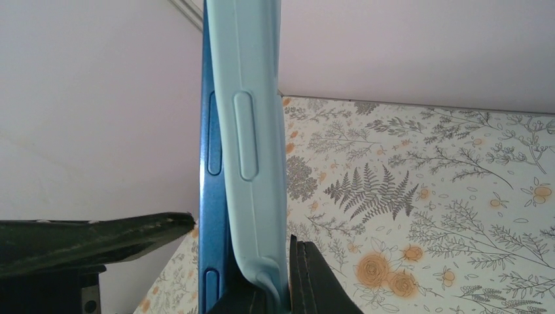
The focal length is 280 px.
Prompt: From this vantage point, how far off is pixel 278,203? [mm] Answer in JSON.
Response: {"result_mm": 61}

Prompt: Pixel 102,180 closer than 300 millimeters to the lens? Answer in JSON.
Response: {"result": false}

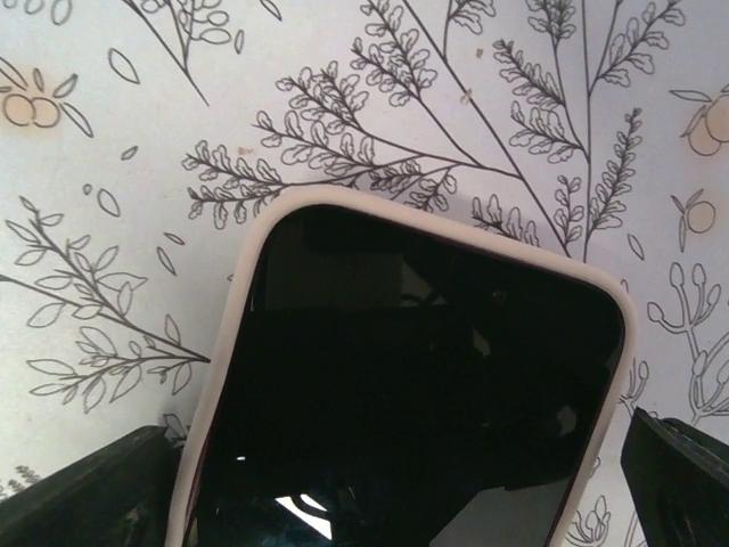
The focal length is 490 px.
Prompt: From this vantage point, how far off is pixel 330,280? [mm] Answer in JSON.
Response: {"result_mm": 92}

Prompt: Pixel 630,414 closer than 50 millimeters to the lens? Answer in JSON.
Response: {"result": false}

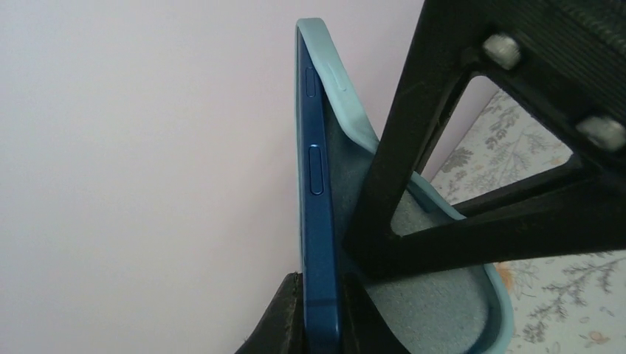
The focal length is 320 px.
Prompt: From this vantage point, how far off is pixel 141,142? [mm] Answer in JSON.
Response: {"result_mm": 307}

Prompt: Pixel 123,65 closer than 600 millimeters to the lens? Answer in JSON.
Response: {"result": true}

